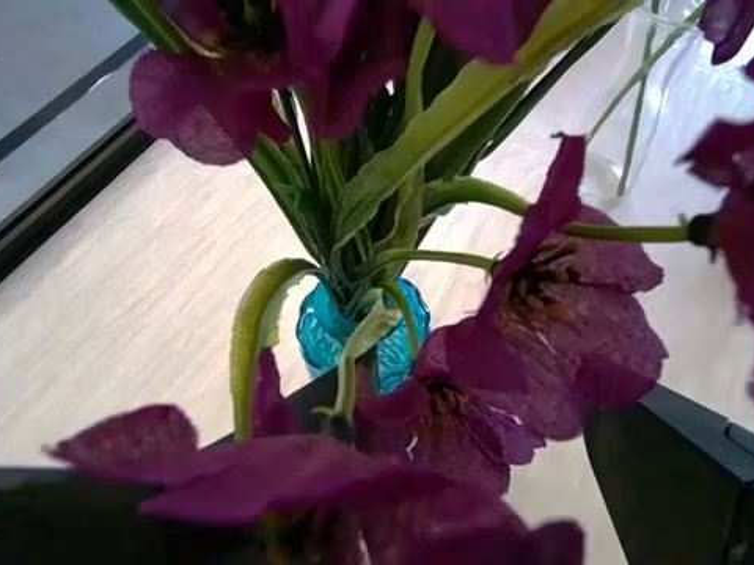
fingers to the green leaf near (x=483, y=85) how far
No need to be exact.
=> 6 cm
